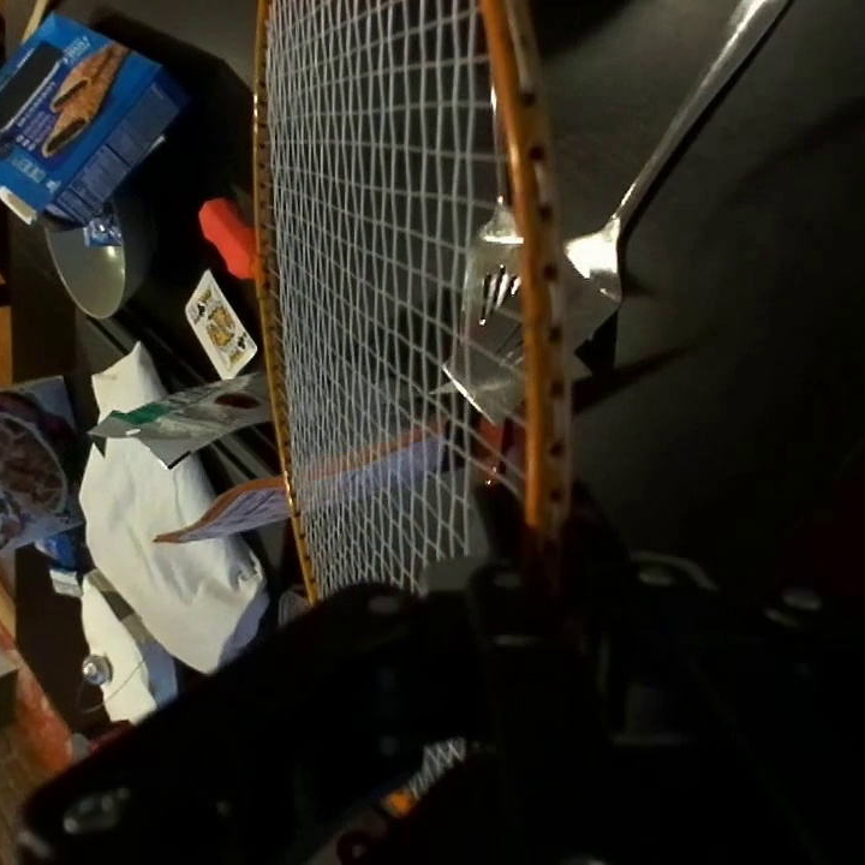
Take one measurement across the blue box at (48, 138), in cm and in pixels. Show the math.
Actual span ≈ 16.9 cm
Edges: (1, 197), (123, 46)
Span in pixels = sqrt((123 - 1)^2 + (197 - 46)^2) = 194 px
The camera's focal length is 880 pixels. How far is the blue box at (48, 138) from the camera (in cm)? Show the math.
Distance = focal length * actual span / span in pixels = 880 * 16.9 / 194 = 76.7 cm
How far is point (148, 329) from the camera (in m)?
0.921
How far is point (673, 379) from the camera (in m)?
0.501
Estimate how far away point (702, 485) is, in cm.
50.9
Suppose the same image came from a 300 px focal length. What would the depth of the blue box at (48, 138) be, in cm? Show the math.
Distance = focal length * actual span / span in pixels = 300 * 16.9 / 194 = 26.1 cm
